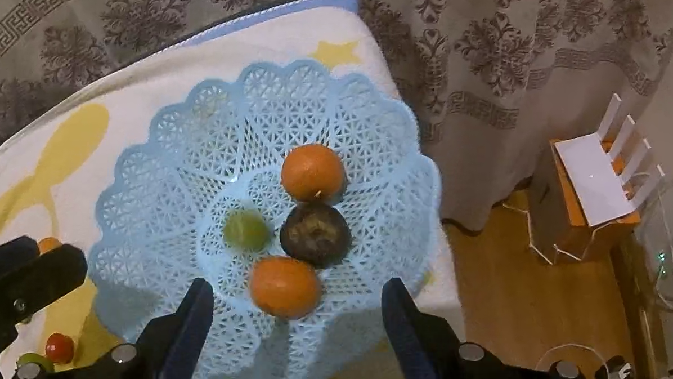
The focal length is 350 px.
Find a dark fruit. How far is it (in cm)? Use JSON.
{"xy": [315, 234], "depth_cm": 19.4}
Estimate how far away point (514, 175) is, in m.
0.775
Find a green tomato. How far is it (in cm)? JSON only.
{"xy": [246, 232], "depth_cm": 21.7}
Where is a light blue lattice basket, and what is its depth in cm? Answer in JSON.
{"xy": [215, 151], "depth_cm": 26.0}
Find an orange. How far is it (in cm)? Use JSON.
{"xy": [284, 285], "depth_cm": 17.8}
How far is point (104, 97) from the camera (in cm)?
41.6
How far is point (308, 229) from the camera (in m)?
0.197
